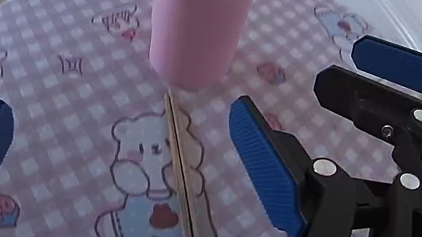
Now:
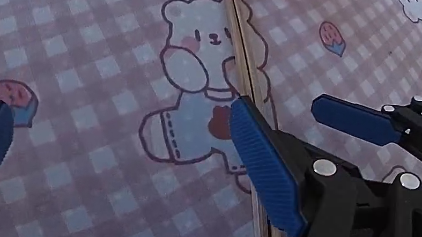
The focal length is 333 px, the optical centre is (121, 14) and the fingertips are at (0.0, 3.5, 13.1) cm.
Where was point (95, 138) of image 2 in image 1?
[62, 233]
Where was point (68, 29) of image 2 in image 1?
[39, 152]
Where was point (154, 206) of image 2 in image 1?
out of view
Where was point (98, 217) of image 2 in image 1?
out of view
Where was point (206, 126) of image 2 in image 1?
[147, 220]
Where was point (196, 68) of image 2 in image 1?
[139, 175]
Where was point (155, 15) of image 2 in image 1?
[106, 135]
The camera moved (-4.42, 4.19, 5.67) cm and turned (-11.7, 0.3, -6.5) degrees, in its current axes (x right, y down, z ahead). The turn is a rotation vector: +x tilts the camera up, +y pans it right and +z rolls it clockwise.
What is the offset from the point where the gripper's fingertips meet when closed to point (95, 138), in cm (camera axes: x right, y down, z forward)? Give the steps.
In image 1: (62, 233)
Lens distortion: too large to triangulate
Estimated depth ≈ 16.3 cm
Right of the camera ≈ -1.3 cm
Down from the camera ≈ 6.4 cm
From the fingertips = (right, down, depth) - fingertips = (-1.3, 6.4, 16.3) - (0.0, 3.5, 13.1) = (-1.3, 2.9, 3.2) cm
Is that point where the fingertips would close? no
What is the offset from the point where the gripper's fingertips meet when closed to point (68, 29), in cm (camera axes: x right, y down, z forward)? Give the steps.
In image 1: (39, 152)
Lens distortion: too large to triangulate
Estimated depth ≈ 20.3 cm
Right of the camera = (x - centre x) × depth / focal length = (68 - 121) × 20.3 / 333 = -3.2 cm
Down from the camera = (y - centre y) × depth / focal length = (29 - 14) × 20.3 / 333 = 0.9 cm
From the fingertips = (right, down, depth) - fingertips = (-3.2, 0.9, 20.3) - (0.0, 3.5, 13.1) = (-3.2, -2.6, 7.2) cm
Is that point where the fingertips would close? no
